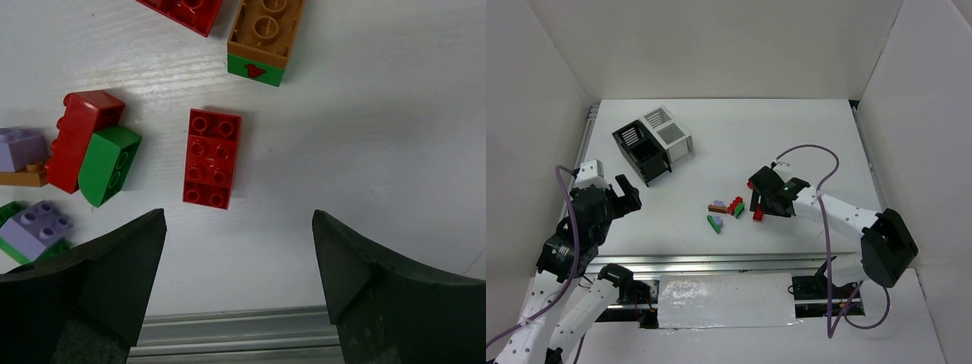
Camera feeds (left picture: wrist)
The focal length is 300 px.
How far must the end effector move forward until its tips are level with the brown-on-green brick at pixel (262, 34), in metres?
Still 0.076 metres.
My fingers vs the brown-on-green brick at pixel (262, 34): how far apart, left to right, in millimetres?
12 millimetres right, approximately.
